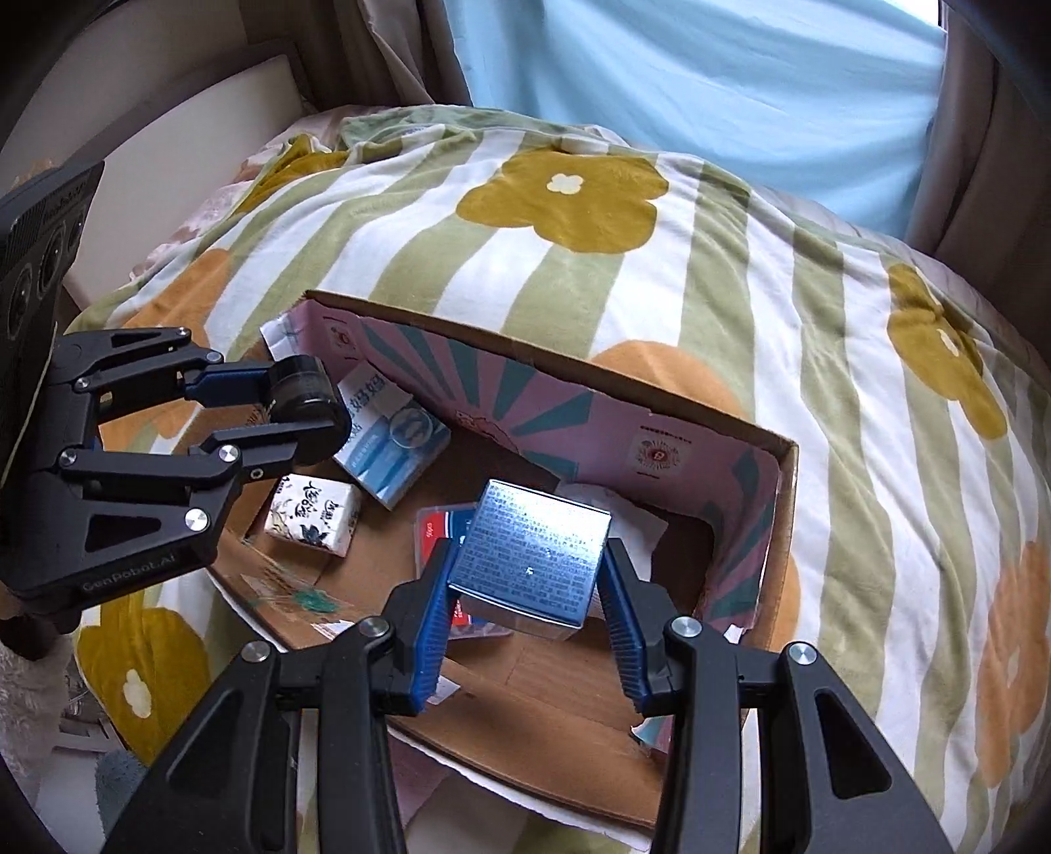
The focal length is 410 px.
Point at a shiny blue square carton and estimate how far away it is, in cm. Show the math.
Pixel: (533, 552)
Endpoints: (459, 541), (595, 580)
Size in the image = sqrt((595 - 459)^2 + (580 - 541)^2) = 141 px
Physical size ≈ 3.8 cm
Depth = focal length * physical size / size in the image = 410 * 3.8 / 141 = 11.0 cm
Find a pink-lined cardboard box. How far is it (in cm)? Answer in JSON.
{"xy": [756, 473], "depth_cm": 17.1}
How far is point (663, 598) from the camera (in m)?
0.089
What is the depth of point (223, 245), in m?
0.359
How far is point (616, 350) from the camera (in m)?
0.294
